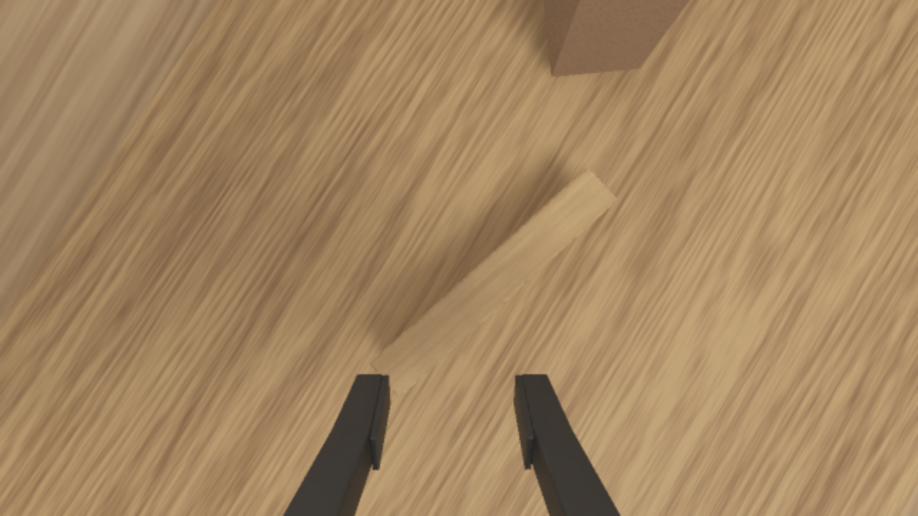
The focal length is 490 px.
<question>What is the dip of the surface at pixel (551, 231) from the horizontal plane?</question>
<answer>0°</answer>
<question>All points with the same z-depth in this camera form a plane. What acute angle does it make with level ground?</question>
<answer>5°</answer>
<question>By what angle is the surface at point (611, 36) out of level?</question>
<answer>90°</answer>
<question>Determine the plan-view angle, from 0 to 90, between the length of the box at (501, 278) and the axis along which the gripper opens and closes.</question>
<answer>42°</answer>
